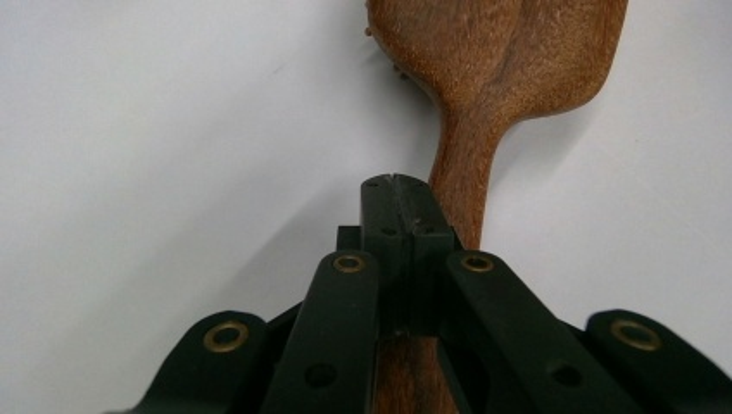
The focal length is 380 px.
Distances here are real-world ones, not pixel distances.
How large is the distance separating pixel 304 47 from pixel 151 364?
12.0 centimetres

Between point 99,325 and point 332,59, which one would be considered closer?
point 99,325

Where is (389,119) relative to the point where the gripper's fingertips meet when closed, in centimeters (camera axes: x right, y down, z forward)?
(-0.1, -3.5, 2.9)

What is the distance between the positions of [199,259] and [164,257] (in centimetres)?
1.1

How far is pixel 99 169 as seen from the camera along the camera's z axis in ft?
0.40

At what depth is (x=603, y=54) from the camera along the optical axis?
0.358 feet

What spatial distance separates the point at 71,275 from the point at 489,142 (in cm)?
13.2

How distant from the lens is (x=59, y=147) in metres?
0.12

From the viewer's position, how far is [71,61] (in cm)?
12.9

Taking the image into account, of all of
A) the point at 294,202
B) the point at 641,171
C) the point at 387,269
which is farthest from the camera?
the point at 641,171

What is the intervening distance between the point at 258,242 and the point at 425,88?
72 millimetres

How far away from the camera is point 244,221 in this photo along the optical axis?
4.95 inches

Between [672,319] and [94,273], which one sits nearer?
[94,273]

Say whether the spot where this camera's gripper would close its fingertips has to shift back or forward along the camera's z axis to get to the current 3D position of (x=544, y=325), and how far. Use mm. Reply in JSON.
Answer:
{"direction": "back", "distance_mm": 56}

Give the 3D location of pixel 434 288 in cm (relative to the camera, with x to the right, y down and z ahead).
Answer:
(1.4, 1.7, 7.6)

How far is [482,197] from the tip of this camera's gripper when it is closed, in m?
0.02

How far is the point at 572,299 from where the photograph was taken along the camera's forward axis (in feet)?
0.45

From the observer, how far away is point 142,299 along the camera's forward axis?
117 millimetres

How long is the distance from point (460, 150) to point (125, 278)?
0.359ft

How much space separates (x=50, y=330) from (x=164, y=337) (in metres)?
0.03

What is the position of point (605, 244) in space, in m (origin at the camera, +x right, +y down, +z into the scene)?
(0.091, 0.014, 0.142)

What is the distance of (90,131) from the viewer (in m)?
0.12

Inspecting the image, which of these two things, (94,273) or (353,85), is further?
(353,85)

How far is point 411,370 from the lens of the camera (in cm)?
9.4

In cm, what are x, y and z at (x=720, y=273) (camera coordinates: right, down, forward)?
(13.9, 2.6, 14.6)

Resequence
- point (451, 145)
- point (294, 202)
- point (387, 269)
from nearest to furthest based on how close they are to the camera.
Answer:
point (387, 269) → point (451, 145) → point (294, 202)

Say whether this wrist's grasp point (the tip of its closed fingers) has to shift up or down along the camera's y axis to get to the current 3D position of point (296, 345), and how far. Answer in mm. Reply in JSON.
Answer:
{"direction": "down", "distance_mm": 17}
